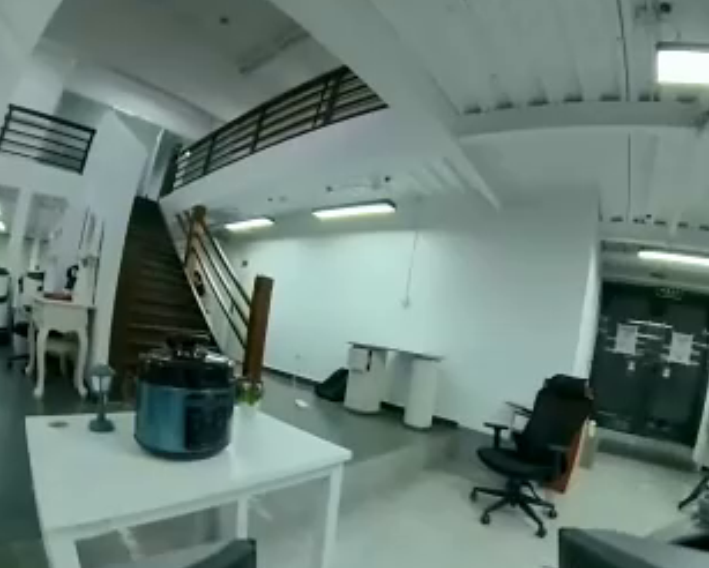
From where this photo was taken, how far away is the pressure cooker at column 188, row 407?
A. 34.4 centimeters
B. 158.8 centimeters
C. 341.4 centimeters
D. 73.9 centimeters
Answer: D. 73.9 centimeters
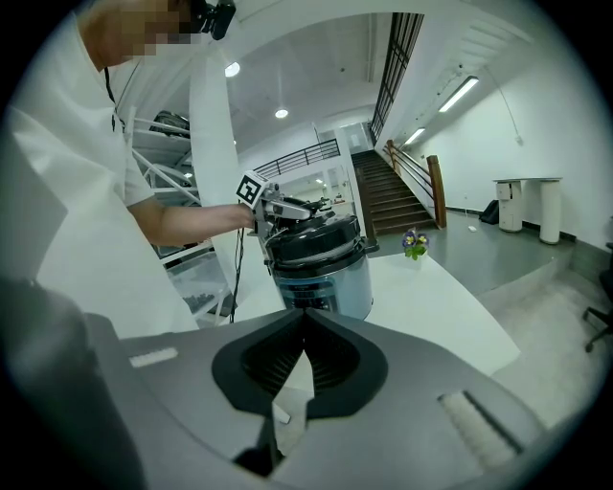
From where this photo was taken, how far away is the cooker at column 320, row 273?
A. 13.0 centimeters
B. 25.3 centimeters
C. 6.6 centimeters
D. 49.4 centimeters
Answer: B. 25.3 centimeters
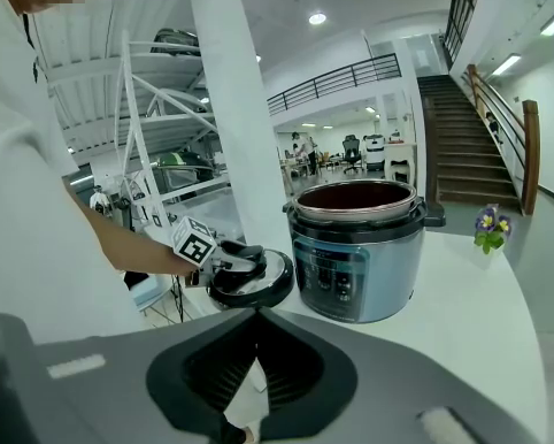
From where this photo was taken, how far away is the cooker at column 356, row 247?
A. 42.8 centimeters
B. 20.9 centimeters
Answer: B. 20.9 centimeters
